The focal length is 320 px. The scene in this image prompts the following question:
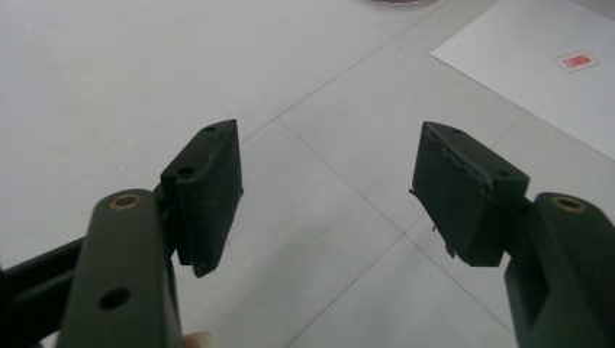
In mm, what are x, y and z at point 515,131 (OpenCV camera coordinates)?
(108, -23, 163)

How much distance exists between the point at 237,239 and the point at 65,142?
120 millimetres

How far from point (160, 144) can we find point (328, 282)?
117 mm

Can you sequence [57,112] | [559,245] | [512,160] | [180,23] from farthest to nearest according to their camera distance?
[180,23], [57,112], [512,160], [559,245]

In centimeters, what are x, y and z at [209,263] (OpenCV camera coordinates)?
(-2.7, 2.4, 8.6)

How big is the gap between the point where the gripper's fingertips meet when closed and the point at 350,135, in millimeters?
65

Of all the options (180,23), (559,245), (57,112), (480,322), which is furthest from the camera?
(180,23)

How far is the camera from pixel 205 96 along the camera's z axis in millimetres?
189

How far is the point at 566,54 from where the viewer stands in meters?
0.189

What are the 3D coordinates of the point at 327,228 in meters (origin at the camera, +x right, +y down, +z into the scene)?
(0.009, 0.024, 0.143)

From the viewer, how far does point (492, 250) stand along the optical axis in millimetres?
82

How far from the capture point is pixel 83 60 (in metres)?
0.214

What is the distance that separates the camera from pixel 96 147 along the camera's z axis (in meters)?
0.174

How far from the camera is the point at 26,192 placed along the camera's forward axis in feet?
0.529

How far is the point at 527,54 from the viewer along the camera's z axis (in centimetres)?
19.1

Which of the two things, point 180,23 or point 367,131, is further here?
point 180,23

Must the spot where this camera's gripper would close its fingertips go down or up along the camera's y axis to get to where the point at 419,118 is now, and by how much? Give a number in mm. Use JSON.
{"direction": "up", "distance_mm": 26}

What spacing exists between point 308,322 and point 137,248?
3.26 inches

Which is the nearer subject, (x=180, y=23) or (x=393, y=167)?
(x=393, y=167)

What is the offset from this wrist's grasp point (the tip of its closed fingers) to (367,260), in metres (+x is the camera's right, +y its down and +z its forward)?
(0.021, 0.041, 0.027)

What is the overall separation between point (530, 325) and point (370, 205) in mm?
86

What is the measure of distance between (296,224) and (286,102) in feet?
0.248

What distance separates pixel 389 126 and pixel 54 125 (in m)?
0.194

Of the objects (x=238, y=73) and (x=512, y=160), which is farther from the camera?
(x=238, y=73)

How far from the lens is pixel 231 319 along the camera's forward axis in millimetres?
125

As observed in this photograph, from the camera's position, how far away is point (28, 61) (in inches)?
8.50

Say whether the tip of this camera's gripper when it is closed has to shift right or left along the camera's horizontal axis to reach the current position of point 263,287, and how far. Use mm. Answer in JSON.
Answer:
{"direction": "left", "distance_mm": 23}
